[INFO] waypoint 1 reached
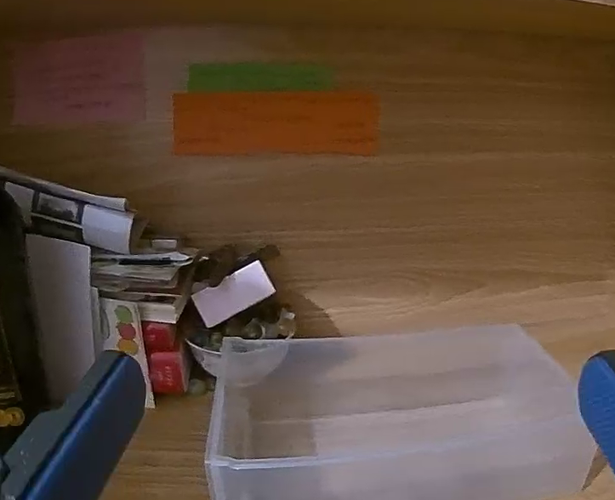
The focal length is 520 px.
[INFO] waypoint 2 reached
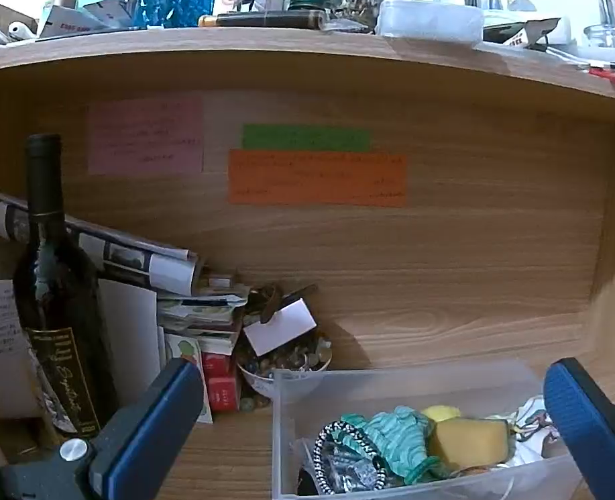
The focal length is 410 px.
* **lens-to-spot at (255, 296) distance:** 45.4 cm.
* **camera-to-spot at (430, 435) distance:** 29.3 cm.
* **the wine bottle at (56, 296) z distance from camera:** 25.2 cm.
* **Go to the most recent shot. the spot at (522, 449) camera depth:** 27.3 cm.
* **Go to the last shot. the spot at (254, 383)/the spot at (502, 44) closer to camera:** The spot at (502, 44).
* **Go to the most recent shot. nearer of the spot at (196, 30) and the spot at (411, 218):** The spot at (196, 30).
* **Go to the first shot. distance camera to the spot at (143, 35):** 46.6 cm.
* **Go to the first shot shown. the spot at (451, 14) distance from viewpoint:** 39.6 cm.
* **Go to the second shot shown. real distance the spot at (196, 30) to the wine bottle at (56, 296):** 19.7 cm.
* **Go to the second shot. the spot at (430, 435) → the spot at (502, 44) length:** 30.5 cm.
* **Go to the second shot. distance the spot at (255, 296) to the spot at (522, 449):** 31.1 cm.
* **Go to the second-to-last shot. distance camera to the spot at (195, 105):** 49.3 cm.
